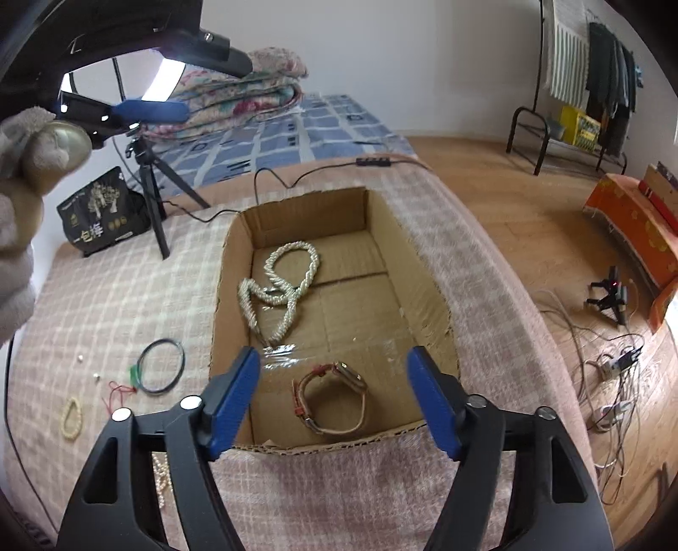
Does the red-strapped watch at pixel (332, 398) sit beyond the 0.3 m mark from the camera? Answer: no
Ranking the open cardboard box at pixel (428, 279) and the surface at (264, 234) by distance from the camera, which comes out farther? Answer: the surface at (264, 234)
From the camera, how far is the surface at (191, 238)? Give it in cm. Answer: approximately 37.2 cm
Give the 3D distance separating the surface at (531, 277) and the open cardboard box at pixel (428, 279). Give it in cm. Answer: approximately 72.5 cm
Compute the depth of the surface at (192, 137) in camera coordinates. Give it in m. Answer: approximately 0.863 m
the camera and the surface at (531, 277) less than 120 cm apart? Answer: yes
